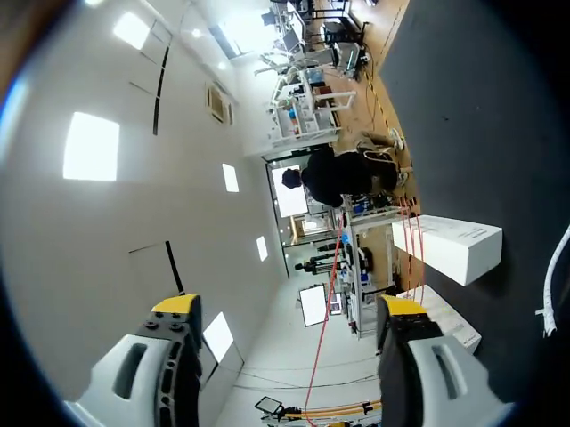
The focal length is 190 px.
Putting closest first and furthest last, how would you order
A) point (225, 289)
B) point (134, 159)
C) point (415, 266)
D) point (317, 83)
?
point (134, 159) < point (415, 266) < point (225, 289) < point (317, 83)

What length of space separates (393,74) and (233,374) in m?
3.551

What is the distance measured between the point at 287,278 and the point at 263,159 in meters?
4.203

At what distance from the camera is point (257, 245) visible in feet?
15.426

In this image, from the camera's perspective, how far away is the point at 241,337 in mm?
2772

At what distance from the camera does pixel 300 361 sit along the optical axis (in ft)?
7.933

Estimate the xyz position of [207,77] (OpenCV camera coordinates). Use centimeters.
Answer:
(-174.4, -298.7, 289.4)

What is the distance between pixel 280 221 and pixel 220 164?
348.2cm

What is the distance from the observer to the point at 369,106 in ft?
6.769

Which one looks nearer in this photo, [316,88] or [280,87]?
[280,87]

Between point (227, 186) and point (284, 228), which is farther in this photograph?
point (284, 228)

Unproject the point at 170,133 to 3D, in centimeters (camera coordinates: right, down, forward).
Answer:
(-155.9, -109.8, 191.6)

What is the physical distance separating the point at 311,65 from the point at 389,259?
9.516ft

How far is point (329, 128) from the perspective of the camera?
13.403 ft

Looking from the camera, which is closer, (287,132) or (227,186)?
(227,186)

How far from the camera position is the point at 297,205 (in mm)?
2333

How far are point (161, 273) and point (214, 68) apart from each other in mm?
4339

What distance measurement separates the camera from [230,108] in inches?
156.26

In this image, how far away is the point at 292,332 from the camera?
3323mm

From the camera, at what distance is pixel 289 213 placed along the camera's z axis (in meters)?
2.341

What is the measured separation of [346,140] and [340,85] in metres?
1.274

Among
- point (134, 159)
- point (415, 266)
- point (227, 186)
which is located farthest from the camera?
point (227, 186)

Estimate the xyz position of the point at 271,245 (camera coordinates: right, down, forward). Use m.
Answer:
(-0.583, 0.890, 5.854)
